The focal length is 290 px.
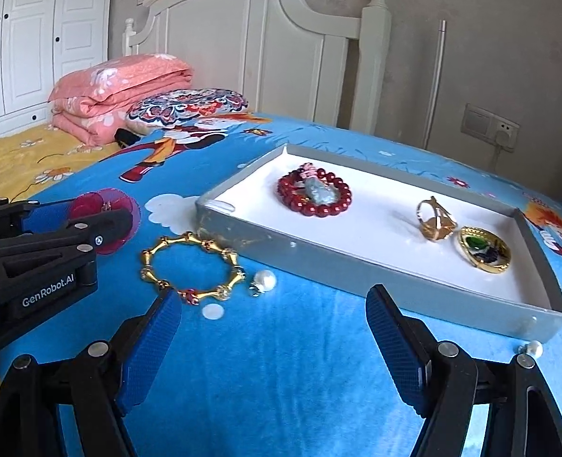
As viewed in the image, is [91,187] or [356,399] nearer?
[356,399]

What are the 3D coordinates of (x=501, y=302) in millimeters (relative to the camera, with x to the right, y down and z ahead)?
(138, 47, 139)

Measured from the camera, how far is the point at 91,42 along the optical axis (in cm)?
144.5

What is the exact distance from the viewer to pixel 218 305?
0.170 meters

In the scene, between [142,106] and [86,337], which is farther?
[142,106]

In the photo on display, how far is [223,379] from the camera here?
0.129 meters

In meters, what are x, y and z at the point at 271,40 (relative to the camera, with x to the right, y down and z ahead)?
(-0.030, -0.651, 0.863)

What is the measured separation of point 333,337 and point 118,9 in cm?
230.7

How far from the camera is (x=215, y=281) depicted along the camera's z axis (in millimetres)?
186

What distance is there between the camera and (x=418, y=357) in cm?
7.0

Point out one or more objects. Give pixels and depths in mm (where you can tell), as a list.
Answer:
- pearl earring (264, 281): 178 mm
- translucent red petals (133, 208)
- gold link bracelet (191, 268)
- grey tray (319, 263): 181 mm
- red bead bracelet (314, 192)
- oval gold brooch (484, 254): 216 mm

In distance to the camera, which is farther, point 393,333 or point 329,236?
point 329,236

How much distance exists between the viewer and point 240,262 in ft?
0.665

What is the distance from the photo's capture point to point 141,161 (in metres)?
0.341

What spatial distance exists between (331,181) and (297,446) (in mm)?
257

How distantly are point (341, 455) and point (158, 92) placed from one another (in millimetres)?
1239

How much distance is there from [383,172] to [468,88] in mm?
622

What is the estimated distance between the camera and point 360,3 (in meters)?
0.681
